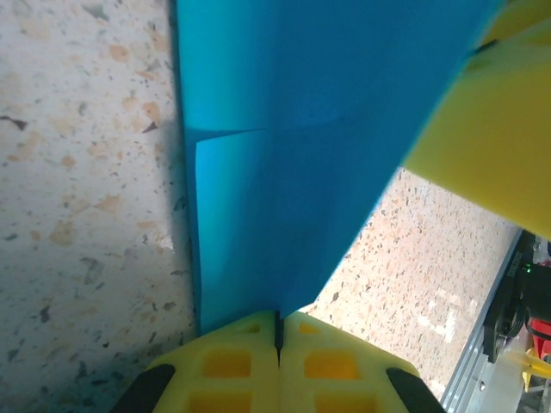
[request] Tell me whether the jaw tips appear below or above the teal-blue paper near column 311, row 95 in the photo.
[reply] below
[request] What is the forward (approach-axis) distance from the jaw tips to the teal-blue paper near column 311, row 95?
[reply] 0.015 m
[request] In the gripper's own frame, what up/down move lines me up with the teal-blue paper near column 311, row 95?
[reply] up: 0.060 m
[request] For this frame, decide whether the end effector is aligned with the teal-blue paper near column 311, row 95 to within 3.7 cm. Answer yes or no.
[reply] no
